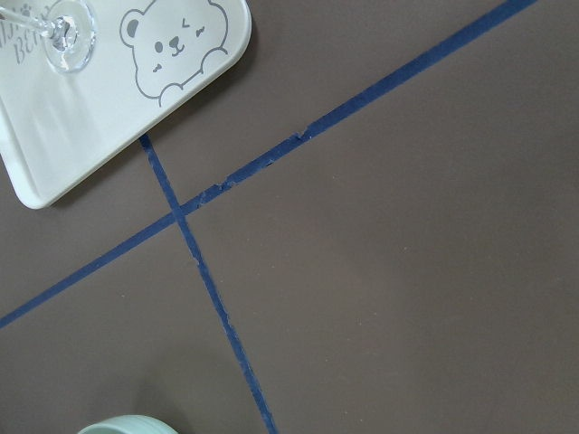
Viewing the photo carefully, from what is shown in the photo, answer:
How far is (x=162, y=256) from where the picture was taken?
378 mm

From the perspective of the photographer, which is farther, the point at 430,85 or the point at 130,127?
the point at 130,127

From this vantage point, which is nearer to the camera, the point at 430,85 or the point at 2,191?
the point at 430,85

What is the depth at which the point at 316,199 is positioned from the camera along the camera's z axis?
0.31 meters

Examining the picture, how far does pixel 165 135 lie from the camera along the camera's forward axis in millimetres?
364

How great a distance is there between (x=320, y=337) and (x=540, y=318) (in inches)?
5.86

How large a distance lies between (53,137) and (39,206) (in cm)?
7.1

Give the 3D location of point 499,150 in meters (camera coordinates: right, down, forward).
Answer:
(0.130, -0.041, 0.260)

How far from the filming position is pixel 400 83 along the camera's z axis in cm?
28.1

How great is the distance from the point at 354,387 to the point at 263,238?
0.13 meters

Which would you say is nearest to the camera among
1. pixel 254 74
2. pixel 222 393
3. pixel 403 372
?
pixel 403 372

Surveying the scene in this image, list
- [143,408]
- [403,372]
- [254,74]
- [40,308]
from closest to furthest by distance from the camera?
[403,372] → [254,74] → [143,408] → [40,308]

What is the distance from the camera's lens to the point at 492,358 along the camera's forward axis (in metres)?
0.27

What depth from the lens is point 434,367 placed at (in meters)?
0.29

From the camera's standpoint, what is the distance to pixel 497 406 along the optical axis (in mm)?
274

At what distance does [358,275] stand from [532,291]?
0.362 ft

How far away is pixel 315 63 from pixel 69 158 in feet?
0.87

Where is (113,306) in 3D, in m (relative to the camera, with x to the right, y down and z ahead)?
(-0.173, 0.089, 0.408)

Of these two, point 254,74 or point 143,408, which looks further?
point 143,408

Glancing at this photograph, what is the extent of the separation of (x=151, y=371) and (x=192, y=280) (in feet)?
0.34

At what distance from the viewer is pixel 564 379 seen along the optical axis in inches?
10.10

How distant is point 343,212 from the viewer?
30.5cm

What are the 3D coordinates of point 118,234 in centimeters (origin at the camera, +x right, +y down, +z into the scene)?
(-16.3, 1.8, 39.7)
